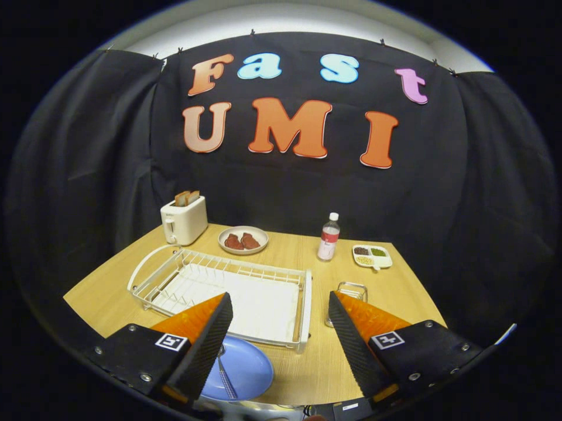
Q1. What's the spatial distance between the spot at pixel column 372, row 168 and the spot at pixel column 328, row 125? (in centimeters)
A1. Roughly 28.6 centimeters.

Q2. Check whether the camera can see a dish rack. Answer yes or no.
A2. yes

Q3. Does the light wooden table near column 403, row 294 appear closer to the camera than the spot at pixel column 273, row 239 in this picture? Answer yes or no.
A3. yes

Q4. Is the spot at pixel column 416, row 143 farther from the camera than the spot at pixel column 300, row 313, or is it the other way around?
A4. The spot at pixel column 416, row 143 is more distant.

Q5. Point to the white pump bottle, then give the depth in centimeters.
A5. I can't spot any white pump bottle.

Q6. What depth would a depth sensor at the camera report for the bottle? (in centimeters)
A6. It's roughly 58.7 centimeters from the lens.

